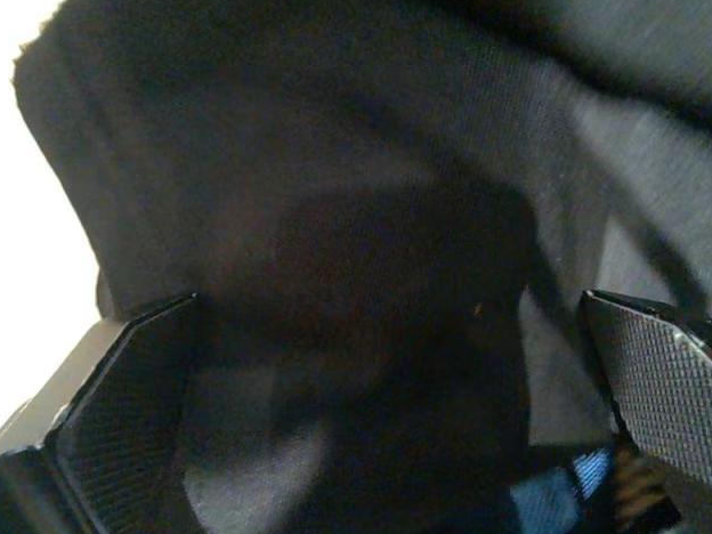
Query: Along the viewing direction, how far away is point (528, 275)? Report lengths in cm. Tell me briefly.
Result: Approximately 9.9 centimeters.
Query: The black garment at pixel (366, 221) is how far from point (176, 314)? Report lengths in cm. Tell me briefly.
Result: Somewhere around 7.3 centimeters.
Query: So how far is point (638, 382) from point (24, 386)? Report lengths in cm. Answer in a sentence.
Result: I get 15.1 centimeters.
Query: Of the black garment at pixel (366, 221) and point (176, 314), is the latter farther from the camera?
Result: no
Query: State how much farther from the camera point (242, 268) is than point (156, 406). Report lengths in cm. Tell me briefly.
Result: Just about 6.7 centimeters.
Query: For point (638, 382) and point (328, 359), whose distance to the camera is larger? Tell me briefly.
Result: Farther: point (328, 359)
Query: Let me know whether point (24, 386) is farther from the camera than 30 centimeters.
Result: no
